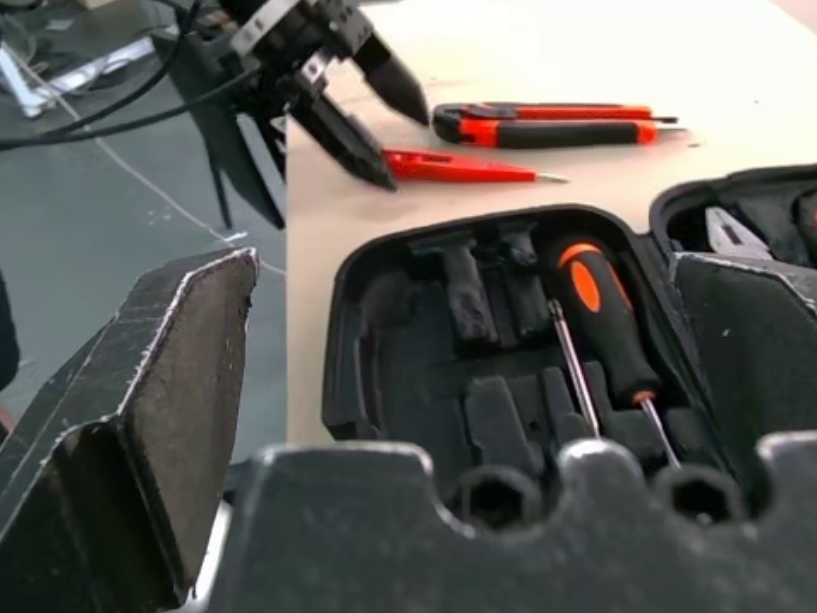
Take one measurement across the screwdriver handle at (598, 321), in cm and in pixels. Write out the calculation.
Actual size ≈ 2.4 cm
Opposite edges: (578, 332), (630, 306)
Apparent size = √((630 - 578)² + (332 - 306)²) = 58 px
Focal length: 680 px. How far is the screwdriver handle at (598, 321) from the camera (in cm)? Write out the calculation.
Distance = focal length × actual size / apparent size = 680 × 2.4 / 58 = 28.1 cm
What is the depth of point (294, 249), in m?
0.379
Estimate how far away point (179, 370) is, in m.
0.069
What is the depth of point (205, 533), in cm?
7.3
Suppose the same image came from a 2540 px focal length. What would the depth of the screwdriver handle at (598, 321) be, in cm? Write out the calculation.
Distance = focal length × actual size / apparent size = 2540 × 2.4 / 58 = 105.1 cm
